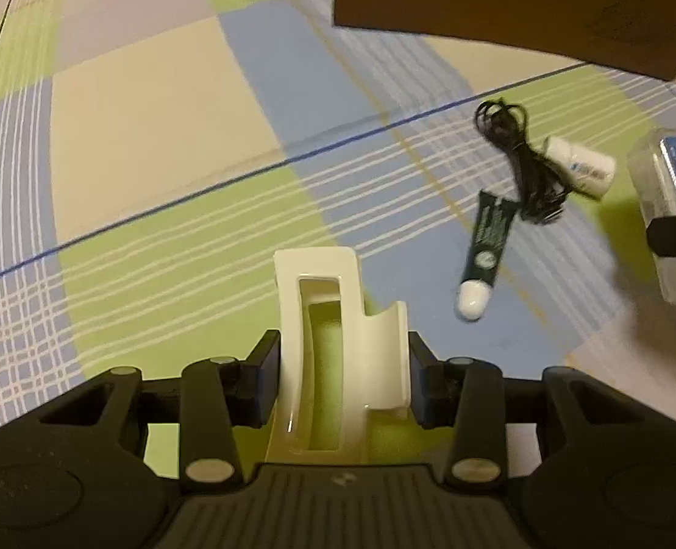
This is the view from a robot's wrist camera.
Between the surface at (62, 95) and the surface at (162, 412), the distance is 29.5 cm.
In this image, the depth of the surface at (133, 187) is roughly 24.4 cm.
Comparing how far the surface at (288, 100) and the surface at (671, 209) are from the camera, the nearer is the surface at (671, 209).
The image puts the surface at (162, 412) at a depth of 9.5 cm.
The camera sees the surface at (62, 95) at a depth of 27.6 cm.
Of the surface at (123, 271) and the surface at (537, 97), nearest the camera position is the surface at (123, 271).
